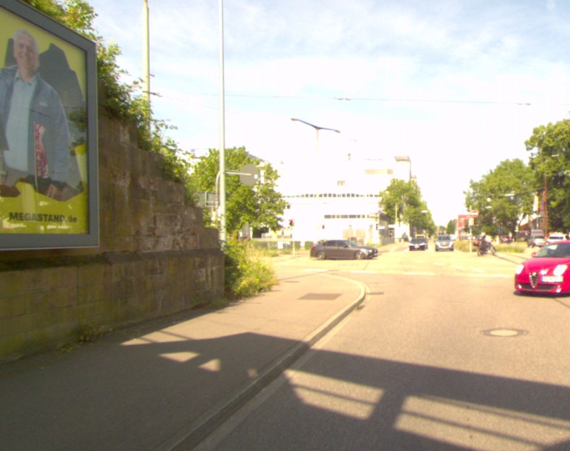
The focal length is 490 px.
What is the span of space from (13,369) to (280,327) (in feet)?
12.2

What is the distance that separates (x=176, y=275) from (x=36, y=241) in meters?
3.45

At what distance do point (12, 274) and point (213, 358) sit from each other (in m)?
2.45

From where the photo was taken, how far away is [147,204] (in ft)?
31.5

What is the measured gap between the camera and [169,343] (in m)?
8.19

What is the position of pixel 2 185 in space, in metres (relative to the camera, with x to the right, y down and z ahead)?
(-2.85, -0.42, 6.61)

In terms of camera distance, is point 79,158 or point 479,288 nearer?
point 79,158

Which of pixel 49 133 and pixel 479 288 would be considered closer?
pixel 49 133

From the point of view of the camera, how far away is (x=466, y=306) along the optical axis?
10.8 m

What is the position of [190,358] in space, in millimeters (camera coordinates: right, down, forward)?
(-1105, 1791, 7199)

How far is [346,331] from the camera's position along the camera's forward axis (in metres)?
8.89

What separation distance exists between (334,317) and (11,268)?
5.11m

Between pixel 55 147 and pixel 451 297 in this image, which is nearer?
pixel 55 147

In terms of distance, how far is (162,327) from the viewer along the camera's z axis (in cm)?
957

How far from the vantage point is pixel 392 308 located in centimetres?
1140

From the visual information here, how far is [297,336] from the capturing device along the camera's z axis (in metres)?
8.18

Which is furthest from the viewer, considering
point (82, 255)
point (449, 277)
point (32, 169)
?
point (449, 277)

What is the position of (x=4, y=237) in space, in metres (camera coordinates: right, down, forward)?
(-2.84, 0.15, 6.58)

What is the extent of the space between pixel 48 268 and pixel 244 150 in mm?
73680

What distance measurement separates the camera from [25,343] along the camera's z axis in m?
7.04

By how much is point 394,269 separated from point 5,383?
18.7 m

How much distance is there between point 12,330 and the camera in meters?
6.88

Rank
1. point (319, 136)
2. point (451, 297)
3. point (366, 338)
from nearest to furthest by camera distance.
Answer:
point (366, 338) → point (451, 297) → point (319, 136)
